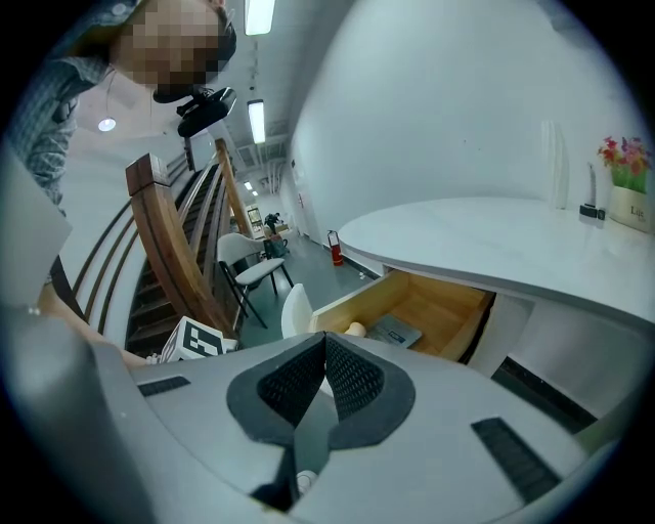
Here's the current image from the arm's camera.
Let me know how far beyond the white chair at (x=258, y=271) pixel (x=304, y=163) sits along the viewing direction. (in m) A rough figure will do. 1.1 m
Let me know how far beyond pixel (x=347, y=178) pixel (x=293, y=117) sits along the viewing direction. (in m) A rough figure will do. 0.7 m
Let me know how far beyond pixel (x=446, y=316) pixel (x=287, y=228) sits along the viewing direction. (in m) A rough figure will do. 4.4 m
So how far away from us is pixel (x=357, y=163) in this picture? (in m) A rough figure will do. 1.1 m
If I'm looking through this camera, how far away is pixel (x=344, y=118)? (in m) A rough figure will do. 1.0 m
